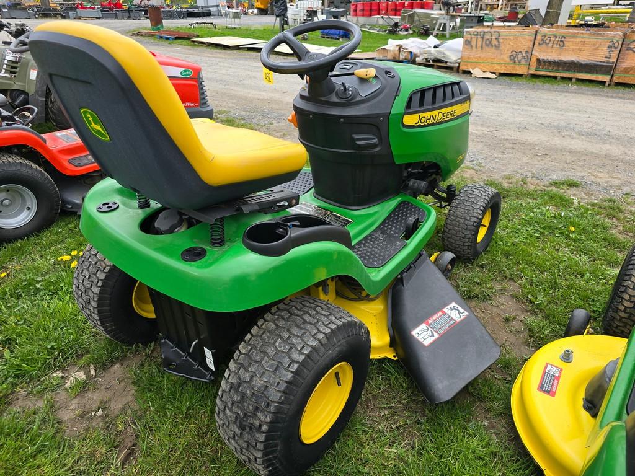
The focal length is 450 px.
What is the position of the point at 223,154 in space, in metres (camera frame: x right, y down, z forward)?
(-0.30, -0.27, 1.47)

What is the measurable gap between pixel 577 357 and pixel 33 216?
3441 mm

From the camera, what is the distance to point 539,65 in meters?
9.39

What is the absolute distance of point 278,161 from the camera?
1.60 meters

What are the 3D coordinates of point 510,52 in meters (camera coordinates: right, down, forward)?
(4.10, -3.94, 9.62)

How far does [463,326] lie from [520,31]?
938 cm

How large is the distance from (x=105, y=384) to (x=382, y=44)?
551 inches

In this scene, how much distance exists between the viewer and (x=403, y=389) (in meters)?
2.07

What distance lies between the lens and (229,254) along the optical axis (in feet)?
4.86

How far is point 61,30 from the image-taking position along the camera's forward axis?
46.0 inches

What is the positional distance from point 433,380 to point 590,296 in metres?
1.38

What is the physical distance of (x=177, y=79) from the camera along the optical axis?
13.8ft

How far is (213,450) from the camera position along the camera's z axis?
1.79m

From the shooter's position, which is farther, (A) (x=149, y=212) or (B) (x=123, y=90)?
(A) (x=149, y=212)

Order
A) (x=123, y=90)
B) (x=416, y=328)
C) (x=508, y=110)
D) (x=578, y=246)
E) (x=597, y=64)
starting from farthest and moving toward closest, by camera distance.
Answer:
(x=597, y=64) → (x=508, y=110) → (x=578, y=246) → (x=416, y=328) → (x=123, y=90)

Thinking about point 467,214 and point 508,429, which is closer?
point 508,429

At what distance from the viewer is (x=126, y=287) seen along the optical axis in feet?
6.73

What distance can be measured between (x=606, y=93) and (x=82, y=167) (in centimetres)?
872

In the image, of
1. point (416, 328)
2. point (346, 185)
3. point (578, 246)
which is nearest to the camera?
point (416, 328)

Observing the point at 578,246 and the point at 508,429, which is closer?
the point at 508,429

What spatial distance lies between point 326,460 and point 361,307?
69cm

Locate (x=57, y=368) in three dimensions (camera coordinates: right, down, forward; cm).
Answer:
(-125, 63, 219)

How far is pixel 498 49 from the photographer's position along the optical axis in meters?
9.65
